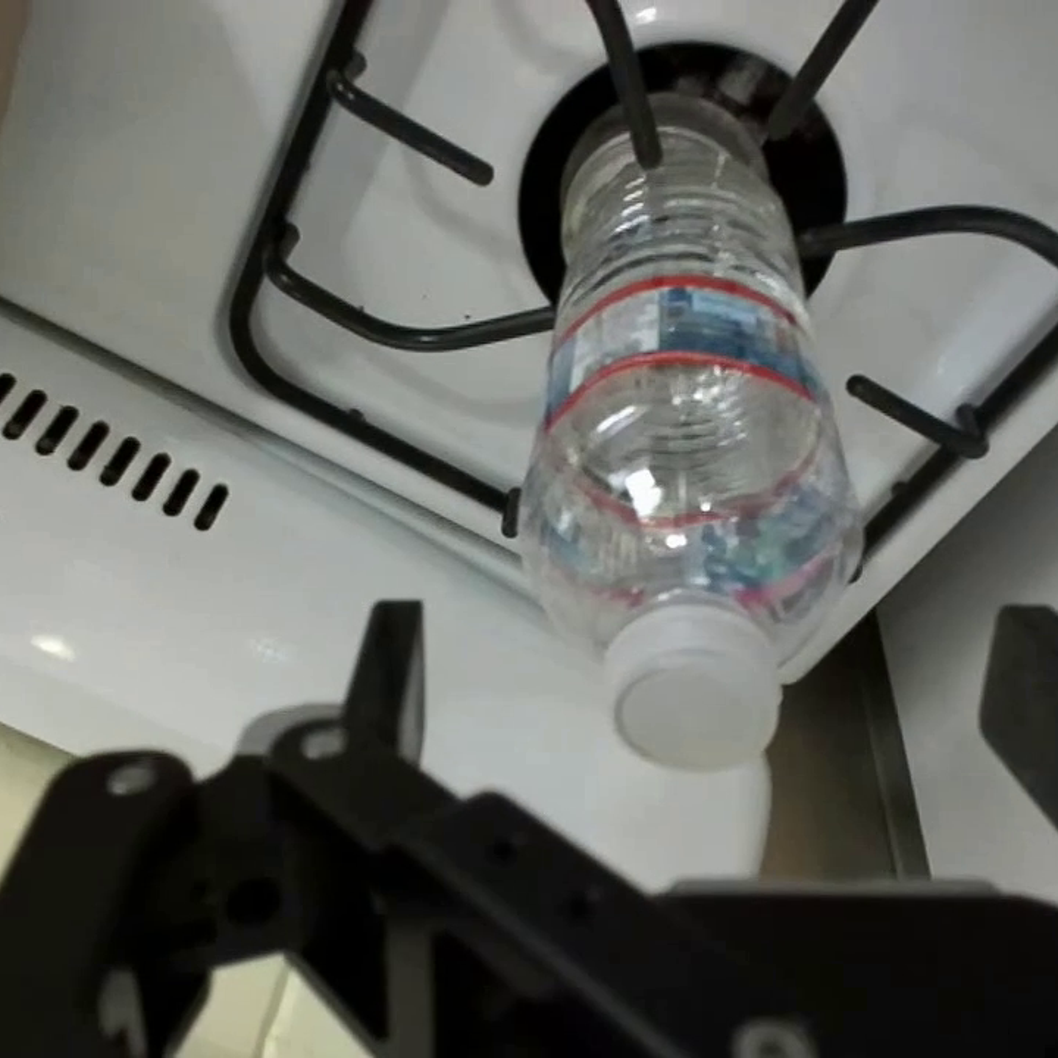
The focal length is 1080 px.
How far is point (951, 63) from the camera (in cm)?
30.2
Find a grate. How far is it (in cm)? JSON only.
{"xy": [168, 482], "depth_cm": 35.3}
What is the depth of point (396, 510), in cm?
39.3
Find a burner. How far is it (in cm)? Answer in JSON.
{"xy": [709, 71], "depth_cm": 31.7}
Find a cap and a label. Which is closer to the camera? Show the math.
Cap: at (689, 659), depth ≈ 16.6 cm
Label: at (676, 318), depth ≈ 21.5 cm
Depths: 16.6 < 21.5
Closer: cap
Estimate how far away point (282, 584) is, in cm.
35.4
